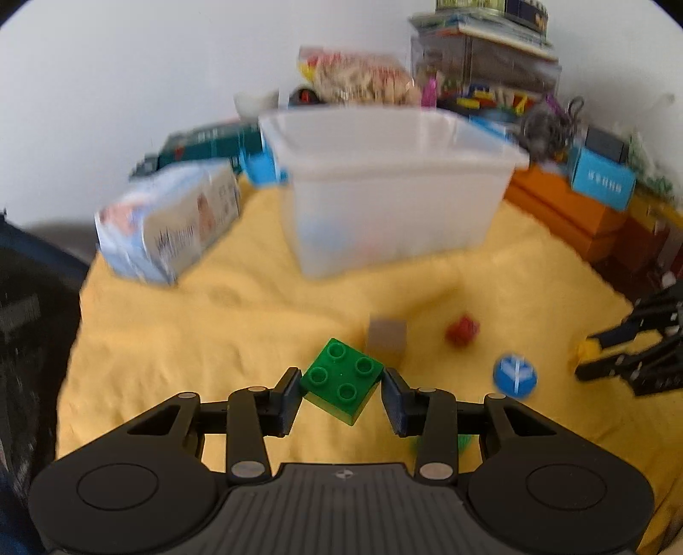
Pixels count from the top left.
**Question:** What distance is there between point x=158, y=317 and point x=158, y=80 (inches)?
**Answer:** About 23.9 inches.

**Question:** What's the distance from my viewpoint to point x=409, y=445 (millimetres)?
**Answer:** About 198 millimetres from the camera.

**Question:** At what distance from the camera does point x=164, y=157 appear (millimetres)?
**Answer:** 464 millimetres from the camera.

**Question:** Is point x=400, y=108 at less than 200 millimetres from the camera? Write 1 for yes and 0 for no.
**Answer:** 0

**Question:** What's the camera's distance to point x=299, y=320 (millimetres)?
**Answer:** It's about 269 millimetres away.

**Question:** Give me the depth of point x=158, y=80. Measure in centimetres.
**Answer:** 48.9 centimetres, roughly.

